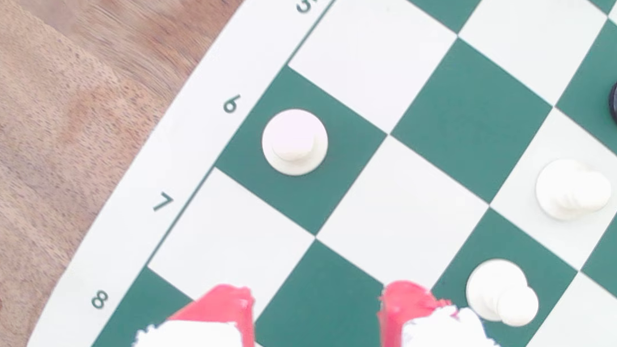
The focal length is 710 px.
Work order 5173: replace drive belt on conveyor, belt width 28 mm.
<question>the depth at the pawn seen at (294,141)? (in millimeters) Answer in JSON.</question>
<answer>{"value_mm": 199}</answer>
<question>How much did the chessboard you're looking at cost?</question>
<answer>I can't tell its price from the photo.</answer>
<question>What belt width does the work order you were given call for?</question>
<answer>It calls for a belt width of 28 mm.</answer>
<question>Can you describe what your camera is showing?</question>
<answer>I see part of a green and white chessboard with a few white pieces and the edge of a black one, on a wooden surface, with my red-tipped gripper at the bottom.</answer>
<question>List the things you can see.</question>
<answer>Chessboard, white chess pieces, part of a black piece, wooden surface, gripper fingers</answer>
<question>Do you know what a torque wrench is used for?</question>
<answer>It's used to tighten a bolt or nut to a set torque.</answer>
